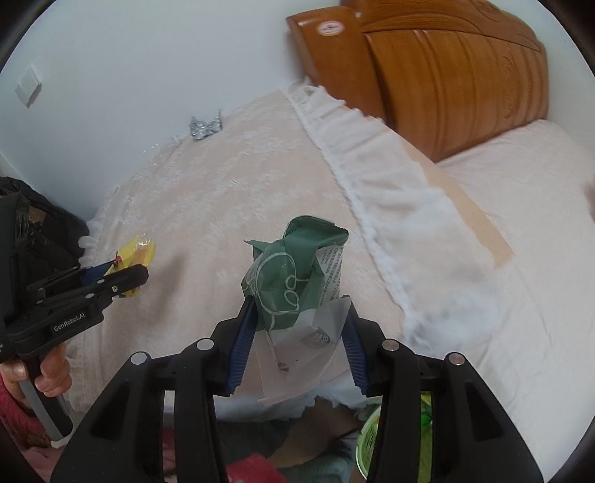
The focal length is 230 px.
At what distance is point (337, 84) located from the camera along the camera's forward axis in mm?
399

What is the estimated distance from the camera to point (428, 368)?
6.4 centimetres

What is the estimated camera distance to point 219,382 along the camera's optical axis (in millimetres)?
61

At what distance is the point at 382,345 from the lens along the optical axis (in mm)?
73

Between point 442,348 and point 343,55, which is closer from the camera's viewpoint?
point 442,348

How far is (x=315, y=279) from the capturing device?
4.01 inches

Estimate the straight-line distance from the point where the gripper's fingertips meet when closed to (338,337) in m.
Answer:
0.037

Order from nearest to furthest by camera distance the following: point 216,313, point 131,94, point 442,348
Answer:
point 442,348 < point 216,313 < point 131,94

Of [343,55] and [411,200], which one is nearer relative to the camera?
[411,200]

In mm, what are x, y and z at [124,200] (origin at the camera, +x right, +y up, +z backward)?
(-431, 113, -449)

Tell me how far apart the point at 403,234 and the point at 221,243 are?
200 millimetres

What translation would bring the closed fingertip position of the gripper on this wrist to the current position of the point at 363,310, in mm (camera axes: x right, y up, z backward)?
(54, -17, -48)

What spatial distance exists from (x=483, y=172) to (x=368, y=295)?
0.702 m

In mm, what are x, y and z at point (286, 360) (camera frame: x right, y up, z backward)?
(-5, -57, -102)

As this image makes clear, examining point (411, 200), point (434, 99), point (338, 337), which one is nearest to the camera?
point (338, 337)

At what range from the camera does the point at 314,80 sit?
1.363 ft

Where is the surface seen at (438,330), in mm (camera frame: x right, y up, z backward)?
(116, -69, -151)

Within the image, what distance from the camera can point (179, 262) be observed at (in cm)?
27.5

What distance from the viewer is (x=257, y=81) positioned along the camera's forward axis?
0.454 meters

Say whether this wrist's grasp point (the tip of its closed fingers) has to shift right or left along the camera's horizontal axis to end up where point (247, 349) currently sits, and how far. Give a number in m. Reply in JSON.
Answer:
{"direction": "left", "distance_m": 0.022}

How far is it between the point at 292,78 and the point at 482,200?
24.32 inches

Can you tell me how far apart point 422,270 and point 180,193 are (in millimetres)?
381

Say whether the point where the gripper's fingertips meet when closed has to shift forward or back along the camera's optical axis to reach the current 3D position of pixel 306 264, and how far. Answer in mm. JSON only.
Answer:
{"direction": "back", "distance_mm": 25}

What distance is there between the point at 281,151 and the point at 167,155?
1.136 ft

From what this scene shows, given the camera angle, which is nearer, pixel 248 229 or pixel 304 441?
pixel 248 229

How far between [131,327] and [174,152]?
0.414m

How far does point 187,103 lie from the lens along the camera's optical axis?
435mm
